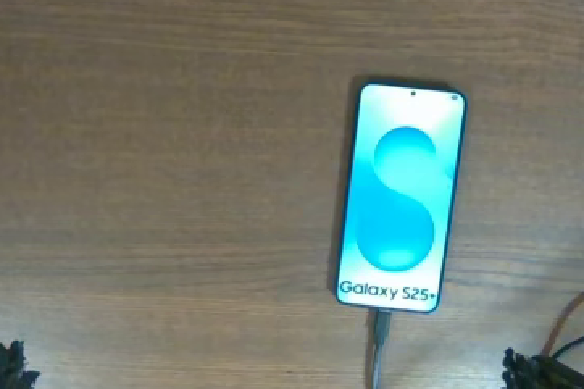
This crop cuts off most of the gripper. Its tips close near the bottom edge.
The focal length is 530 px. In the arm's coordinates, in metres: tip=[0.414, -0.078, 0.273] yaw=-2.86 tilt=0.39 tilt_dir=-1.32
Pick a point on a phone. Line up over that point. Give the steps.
Phone: at (408, 136)
Going straight down, the gripper lands at: (271, 212)
Offset right in the picture: about 0.096 m
Offset up in the picture: about 0.055 m
Picture right, in the arm's axes = (cos(yaw), sin(yaw)) = (cos(-2.86), sin(-2.86)) = (-0.961, -0.278)
Picture up, in the arm's axes = (-sin(yaw), cos(yaw)) = (0.278, -0.961)
Move = offset right * picture right + offset up * picture up = 0.096 * (-0.961, -0.278) + 0.055 * (0.278, -0.961) = (-0.077, -0.080) m
Target = tip + move = (0.414, -0.078) + (-0.077, -0.080) = (0.337, -0.158) m
Length of the move = sqrt((-0.077)^2 + (-0.080)^2) = 0.111 m
Lined up before moving (within 0.02 m)? 0.111 >= 0.02, so no
